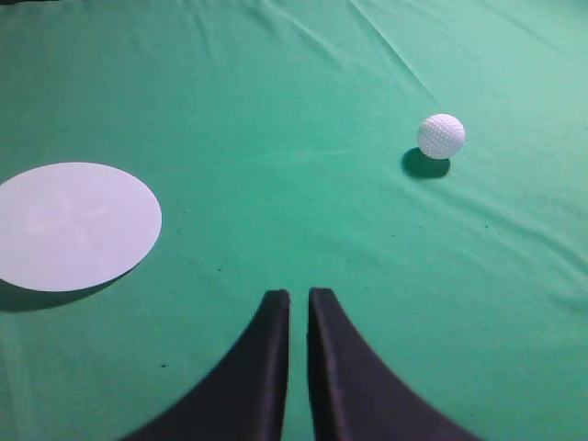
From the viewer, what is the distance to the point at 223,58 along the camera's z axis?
0.511 m

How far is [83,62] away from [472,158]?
40.4cm

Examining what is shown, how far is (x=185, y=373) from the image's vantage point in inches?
10.06

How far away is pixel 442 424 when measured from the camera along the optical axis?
0.211 ft

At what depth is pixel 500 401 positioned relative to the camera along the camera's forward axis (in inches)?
10.21

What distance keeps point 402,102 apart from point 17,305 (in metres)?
0.385

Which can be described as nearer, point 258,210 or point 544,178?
point 258,210

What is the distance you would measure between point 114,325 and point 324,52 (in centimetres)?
39.6

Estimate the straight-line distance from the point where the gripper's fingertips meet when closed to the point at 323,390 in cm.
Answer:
3.6

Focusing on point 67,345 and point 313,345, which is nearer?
point 313,345

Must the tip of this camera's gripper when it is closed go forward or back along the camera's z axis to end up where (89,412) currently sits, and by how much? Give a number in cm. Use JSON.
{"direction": "forward", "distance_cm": 11.6}

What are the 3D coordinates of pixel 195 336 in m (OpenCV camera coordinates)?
(-0.059, 0.079, 0.272)

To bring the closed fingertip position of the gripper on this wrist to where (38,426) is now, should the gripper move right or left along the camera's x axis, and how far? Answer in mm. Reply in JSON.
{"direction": "left", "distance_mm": 132}

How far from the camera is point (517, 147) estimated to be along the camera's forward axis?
17.07 inches

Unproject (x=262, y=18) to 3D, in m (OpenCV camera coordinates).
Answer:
(-0.041, -0.242, 0.590)

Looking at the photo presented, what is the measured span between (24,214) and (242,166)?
0.532 ft

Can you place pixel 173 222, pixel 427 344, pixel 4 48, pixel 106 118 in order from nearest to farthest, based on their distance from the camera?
pixel 427 344 < pixel 173 222 < pixel 106 118 < pixel 4 48

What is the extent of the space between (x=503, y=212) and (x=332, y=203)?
13.9cm

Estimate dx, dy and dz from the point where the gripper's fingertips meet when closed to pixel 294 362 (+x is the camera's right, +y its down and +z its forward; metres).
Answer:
(-0.002, 0.060, 0.145)

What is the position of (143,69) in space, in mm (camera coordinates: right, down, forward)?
(-158, -144, 479)

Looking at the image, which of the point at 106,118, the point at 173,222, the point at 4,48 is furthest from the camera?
the point at 4,48

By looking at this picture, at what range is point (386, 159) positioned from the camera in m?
0.407

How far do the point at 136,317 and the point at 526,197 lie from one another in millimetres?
320

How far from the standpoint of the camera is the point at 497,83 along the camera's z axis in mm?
519

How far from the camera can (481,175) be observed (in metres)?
0.401

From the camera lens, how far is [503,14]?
2.187ft
